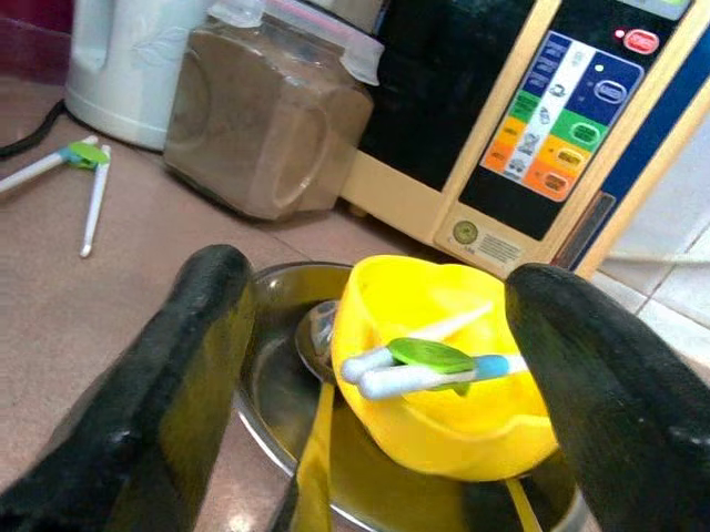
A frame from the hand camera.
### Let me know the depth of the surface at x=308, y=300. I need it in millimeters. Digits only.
232

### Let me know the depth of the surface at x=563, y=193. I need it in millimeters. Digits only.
324

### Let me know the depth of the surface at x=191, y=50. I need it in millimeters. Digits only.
292

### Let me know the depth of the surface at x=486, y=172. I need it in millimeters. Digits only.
338

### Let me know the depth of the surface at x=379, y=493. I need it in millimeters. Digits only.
158

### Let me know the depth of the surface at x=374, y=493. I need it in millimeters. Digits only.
157

